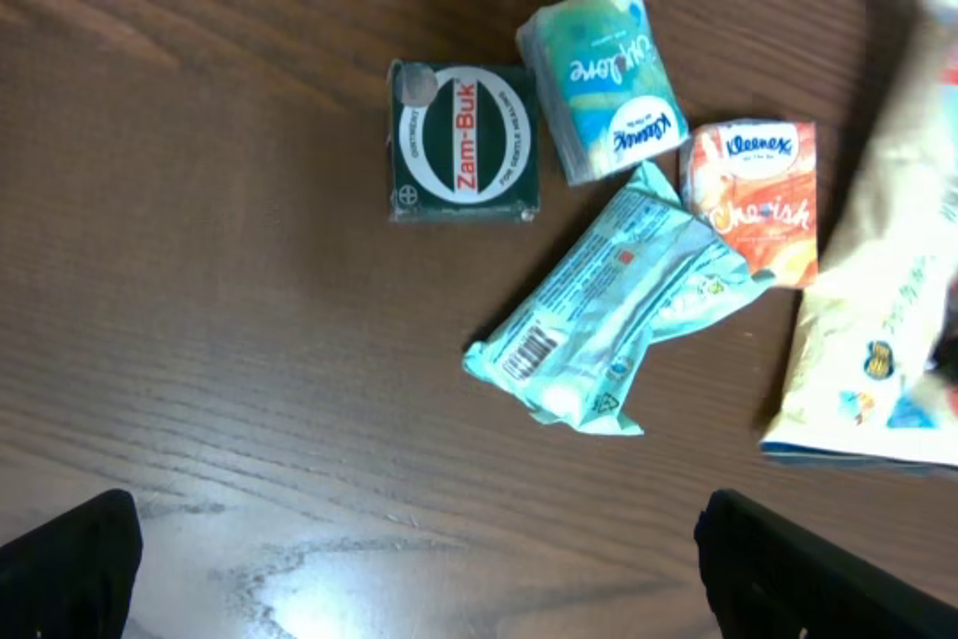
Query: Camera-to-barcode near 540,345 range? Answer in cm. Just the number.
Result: 24.4
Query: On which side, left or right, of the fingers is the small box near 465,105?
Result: right
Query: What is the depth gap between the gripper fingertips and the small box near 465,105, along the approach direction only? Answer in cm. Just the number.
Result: 18.2
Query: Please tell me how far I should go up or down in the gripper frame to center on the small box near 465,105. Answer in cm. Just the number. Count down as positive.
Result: -4.7
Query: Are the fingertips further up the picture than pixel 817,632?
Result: yes
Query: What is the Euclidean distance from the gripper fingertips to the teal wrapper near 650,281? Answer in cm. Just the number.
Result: 18.3
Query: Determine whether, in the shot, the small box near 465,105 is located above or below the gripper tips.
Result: above
